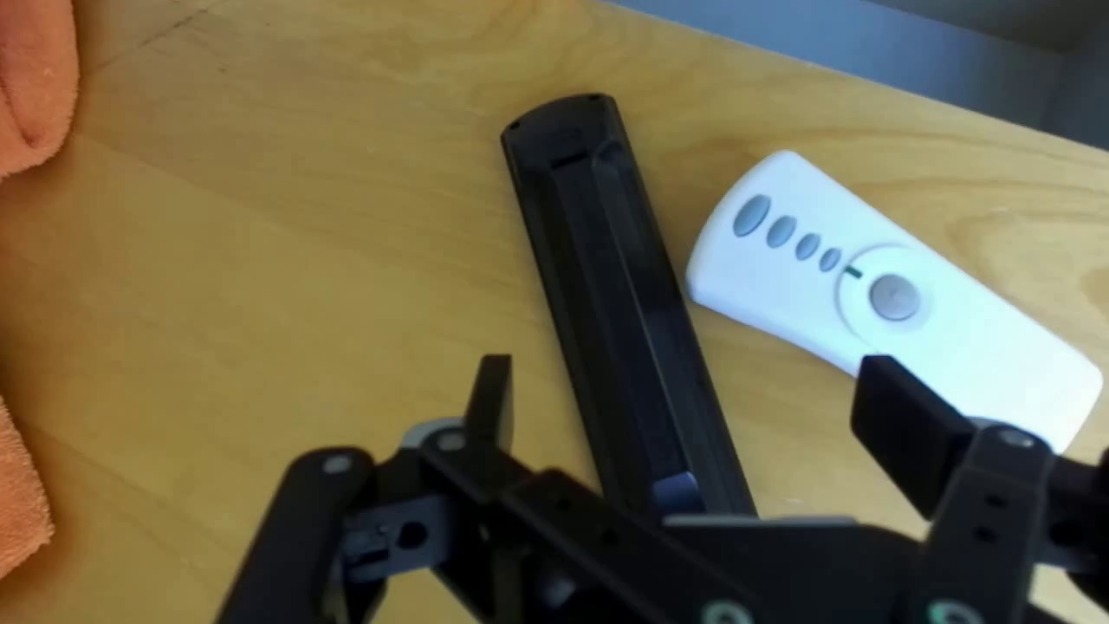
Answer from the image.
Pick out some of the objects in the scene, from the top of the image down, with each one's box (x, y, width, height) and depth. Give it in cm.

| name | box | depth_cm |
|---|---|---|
| orange towel | [0, 0, 78, 577] | 29.6 |
| black remote control | [502, 94, 253, 425] | 21.2 |
| white remote control | [686, 152, 416, 300] | 21.1 |

